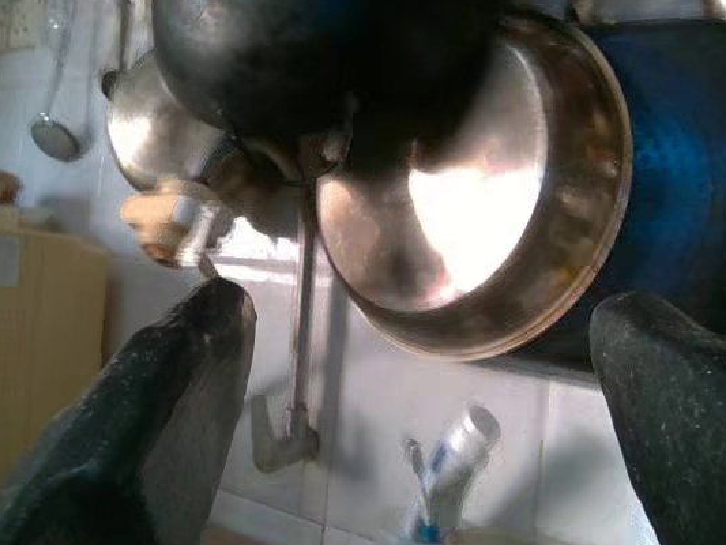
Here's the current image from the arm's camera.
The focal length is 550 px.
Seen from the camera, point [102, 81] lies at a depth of sixty-eight centimetres.
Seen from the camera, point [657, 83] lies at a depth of thirty-six centimetres.
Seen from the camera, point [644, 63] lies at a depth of thirty-six centimetres.
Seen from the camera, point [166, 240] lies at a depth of thirty-six centimetres.
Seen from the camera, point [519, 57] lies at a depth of thirty-six centimetres.
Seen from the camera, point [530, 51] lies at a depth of thirty-seven centimetres.
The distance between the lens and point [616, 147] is thirty-five centimetres.
